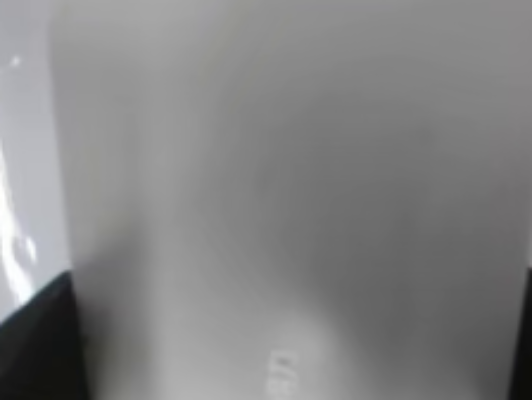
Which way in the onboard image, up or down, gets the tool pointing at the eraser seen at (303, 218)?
up
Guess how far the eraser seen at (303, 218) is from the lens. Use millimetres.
101
